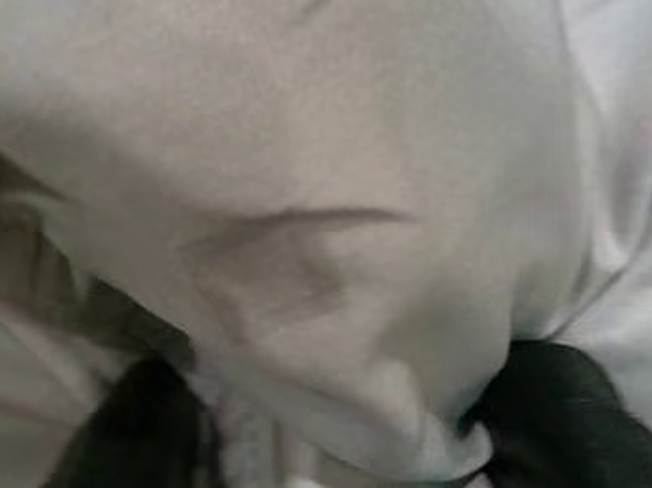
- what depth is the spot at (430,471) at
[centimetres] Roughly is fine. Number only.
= 8
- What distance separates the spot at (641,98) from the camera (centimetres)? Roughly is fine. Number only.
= 10
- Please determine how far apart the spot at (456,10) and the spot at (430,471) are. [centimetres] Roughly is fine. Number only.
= 5
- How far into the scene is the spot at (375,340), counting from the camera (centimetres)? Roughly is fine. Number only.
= 7
